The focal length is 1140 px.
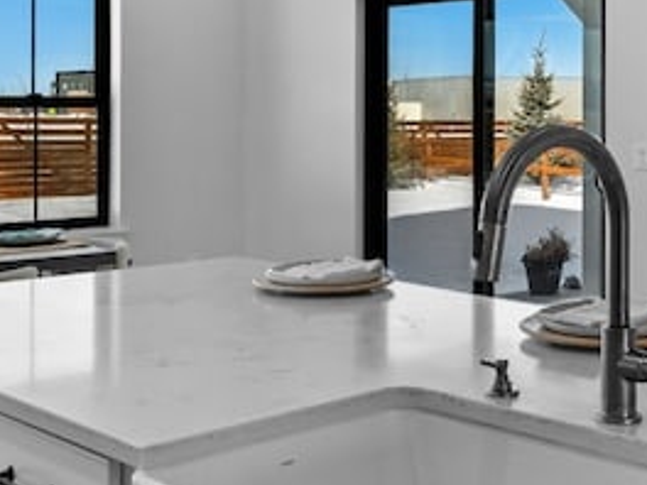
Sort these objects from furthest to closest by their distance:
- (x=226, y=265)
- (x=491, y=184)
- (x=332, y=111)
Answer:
(x=332, y=111), (x=226, y=265), (x=491, y=184)

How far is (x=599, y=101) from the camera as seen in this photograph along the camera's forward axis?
476 centimetres

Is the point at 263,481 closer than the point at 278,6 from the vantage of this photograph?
Yes

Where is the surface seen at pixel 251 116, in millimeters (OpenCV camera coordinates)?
(-394, -706, 6451)

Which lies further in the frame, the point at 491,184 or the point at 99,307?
the point at 99,307

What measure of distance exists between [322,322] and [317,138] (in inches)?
159

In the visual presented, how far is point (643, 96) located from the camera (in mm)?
4449

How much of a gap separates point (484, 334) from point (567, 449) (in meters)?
0.56

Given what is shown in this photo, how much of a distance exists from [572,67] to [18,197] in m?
2.79

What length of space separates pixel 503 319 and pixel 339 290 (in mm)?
406

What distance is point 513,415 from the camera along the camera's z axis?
4.62 ft

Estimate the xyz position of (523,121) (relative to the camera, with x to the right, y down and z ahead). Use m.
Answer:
(0.91, -0.56, 5.14)

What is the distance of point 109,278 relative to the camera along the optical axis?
106 inches

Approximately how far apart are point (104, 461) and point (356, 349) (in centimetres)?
51

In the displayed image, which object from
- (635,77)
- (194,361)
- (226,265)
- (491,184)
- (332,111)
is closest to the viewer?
(491,184)

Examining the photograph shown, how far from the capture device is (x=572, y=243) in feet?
16.1

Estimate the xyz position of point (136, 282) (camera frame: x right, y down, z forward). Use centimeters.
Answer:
(-41, 9, 262)

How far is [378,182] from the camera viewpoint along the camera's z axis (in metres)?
5.89

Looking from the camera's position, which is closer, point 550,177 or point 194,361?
point 194,361

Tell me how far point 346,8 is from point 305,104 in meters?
0.58

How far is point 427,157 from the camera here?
5656mm

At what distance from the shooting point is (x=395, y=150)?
5.82 meters

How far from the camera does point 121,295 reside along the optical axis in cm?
245
